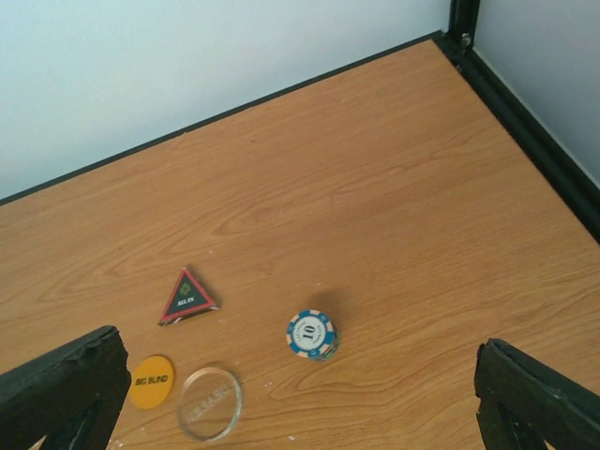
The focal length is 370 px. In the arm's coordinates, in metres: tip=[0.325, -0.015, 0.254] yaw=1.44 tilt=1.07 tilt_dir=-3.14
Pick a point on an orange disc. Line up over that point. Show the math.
Orange disc: at (153, 377)
Where the gripper would land: (379, 420)
Gap right in the picture ≈ -0.217 m
Gap up in the picture ≈ 0.041 m
Picture right, in the arm's axes = (cos(yaw), sin(yaw)) = (cos(1.44), sin(1.44)) = (0.130, 0.991)
Picture up, in the arm's axes = (-sin(yaw), cos(yaw)) = (-0.991, 0.130)
Move = gap right × picture right + gap up × picture up = -0.217 × (0.130, 0.991) + 0.041 × (-0.991, 0.130) = (-0.069, -0.210) m
New position = tip + move = (0.325, -0.015) + (-0.069, -0.210) = (0.256, -0.225) m
Distance to move = √((-0.069)² + (-0.210)²) = 0.221 m
Lined up already (within 0.02 m)? 0.221 ≥ 0.02, so no
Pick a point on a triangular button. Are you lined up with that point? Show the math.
Triangular button: at (190, 300)
Where the gripper would land: (379, 420)
Gap right in the picture ≈ -0.184 m
Gap up in the picture ≈ 0.115 m
Picture right, in the arm's axes = (cos(yaw), sin(yaw)) = (cos(1.44), sin(1.44)) = (0.130, 0.991)
Picture up, in the arm's axes = (-sin(yaw), cos(yaw)) = (-0.991, 0.130)
Move = gap right × picture right + gap up × picture up = -0.184 × (0.130, 0.991) + 0.115 × (-0.991, 0.130) = (-0.138, -0.167) m
New position = tip + move = (0.325, -0.015) + (-0.138, -0.167) = (0.187, -0.182) m
Distance to move = √((-0.138)² + (-0.167)²) = 0.217 m
Lined up (within 0.02 m)? 0.217 ≥ 0.02, so no
